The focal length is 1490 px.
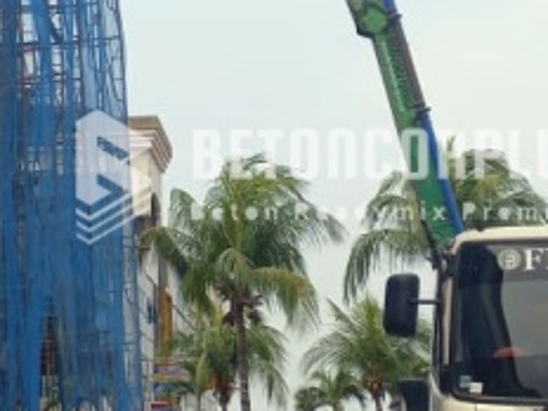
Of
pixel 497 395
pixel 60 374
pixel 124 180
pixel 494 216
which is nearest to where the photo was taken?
pixel 497 395

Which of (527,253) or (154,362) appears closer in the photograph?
(527,253)

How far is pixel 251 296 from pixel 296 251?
4.28 feet

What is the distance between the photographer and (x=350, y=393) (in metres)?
48.6

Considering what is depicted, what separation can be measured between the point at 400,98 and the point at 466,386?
11155mm

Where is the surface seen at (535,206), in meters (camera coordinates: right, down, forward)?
(5.17, 0.02, 29.26)

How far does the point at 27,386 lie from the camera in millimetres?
16011

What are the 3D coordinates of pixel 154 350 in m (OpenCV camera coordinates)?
(-3.56, 4.35, 44.85)

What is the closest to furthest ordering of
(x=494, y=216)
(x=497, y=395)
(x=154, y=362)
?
(x=497, y=395) < (x=494, y=216) < (x=154, y=362)

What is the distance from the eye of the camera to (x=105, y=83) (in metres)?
21.3

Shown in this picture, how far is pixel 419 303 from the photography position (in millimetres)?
8321

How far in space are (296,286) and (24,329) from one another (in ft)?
41.9

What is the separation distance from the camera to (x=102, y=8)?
21654 millimetres

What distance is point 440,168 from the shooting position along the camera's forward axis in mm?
18158

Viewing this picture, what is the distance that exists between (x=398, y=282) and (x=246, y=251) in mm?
21313

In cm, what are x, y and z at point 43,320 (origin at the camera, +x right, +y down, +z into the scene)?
(-268, 133, 1747)

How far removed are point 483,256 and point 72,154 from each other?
11.9 meters

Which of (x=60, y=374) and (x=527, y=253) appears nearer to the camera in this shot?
(x=527, y=253)

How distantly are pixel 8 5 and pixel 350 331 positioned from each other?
82.3 feet

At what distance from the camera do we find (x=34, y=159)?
18165 mm

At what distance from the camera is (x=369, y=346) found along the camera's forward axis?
135ft

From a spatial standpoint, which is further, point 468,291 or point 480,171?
point 480,171

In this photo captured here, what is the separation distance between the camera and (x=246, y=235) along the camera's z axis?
29.4m
